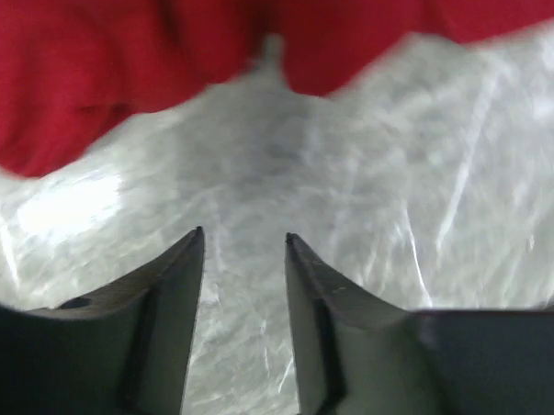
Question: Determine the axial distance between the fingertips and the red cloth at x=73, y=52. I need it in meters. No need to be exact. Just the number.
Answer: 0.06

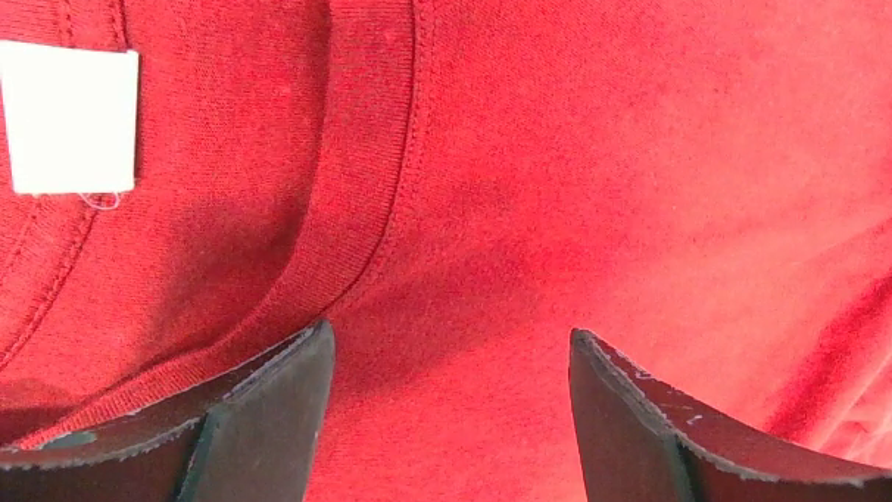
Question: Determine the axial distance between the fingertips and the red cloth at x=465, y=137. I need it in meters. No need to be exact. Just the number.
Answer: 0.04

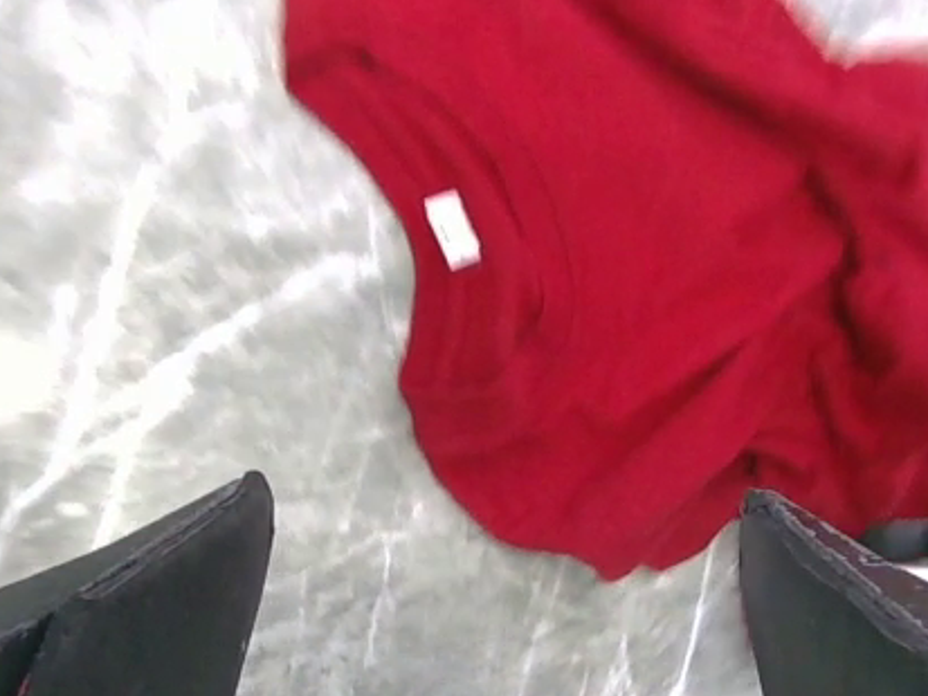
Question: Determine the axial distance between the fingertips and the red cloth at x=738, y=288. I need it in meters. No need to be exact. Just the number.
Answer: 0.23

